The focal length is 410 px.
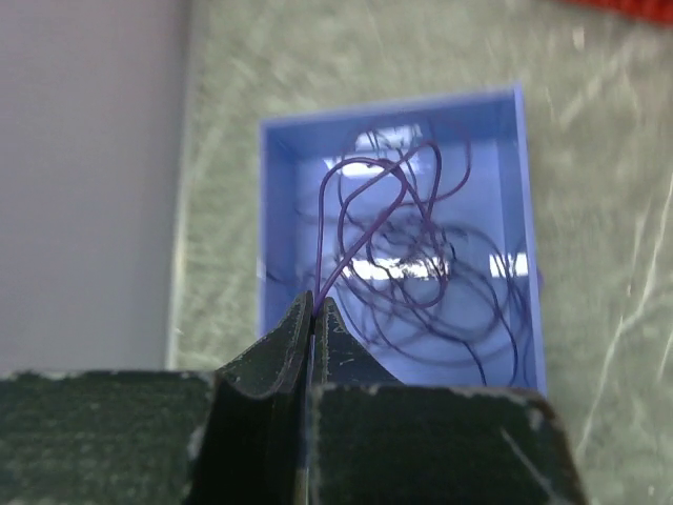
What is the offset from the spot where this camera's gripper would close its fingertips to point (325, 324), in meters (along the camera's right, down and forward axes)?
(0.003, 0.001, -0.039)

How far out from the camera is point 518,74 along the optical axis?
0.314 metres

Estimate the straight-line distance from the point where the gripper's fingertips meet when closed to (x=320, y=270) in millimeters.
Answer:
176

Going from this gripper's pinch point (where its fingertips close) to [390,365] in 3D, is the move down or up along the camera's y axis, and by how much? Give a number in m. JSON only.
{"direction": "down", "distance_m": 0.064}

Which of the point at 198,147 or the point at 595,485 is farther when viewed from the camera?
the point at 198,147

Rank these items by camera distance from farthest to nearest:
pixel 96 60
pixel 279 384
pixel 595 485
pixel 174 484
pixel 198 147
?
pixel 198 147, pixel 96 60, pixel 595 485, pixel 279 384, pixel 174 484

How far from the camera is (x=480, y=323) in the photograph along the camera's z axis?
29.3 centimetres

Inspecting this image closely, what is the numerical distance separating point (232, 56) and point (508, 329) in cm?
33.8

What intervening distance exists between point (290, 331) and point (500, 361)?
228 millimetres

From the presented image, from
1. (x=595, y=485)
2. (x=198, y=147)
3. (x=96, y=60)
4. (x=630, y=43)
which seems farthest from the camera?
(x=198, y=147)

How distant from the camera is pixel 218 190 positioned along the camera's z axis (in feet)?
1.210

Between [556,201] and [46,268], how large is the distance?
362 millimetres

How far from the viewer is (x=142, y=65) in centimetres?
36.7

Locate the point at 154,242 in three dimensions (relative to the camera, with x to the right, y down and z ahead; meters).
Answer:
(-0.168, -0.012, 0.380)

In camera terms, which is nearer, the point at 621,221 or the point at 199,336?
the point at 621,221

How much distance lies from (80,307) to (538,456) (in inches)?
13.55

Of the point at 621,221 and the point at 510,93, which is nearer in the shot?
the point at 510,93

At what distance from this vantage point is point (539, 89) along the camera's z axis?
1.012 ft

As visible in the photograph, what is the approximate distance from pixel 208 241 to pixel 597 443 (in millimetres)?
331

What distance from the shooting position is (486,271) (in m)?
0.296

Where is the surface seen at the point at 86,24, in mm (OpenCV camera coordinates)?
(-190, -177, 312)

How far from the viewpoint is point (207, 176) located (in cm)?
37.4

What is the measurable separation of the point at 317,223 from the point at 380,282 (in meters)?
0.070

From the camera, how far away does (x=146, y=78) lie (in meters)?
0.373

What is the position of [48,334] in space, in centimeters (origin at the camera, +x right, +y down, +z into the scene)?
(-19.7, 5.4, 28.0)

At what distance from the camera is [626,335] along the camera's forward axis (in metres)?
0.273

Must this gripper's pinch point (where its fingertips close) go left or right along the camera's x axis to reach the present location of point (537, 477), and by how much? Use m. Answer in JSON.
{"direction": "right", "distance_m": 0.021}
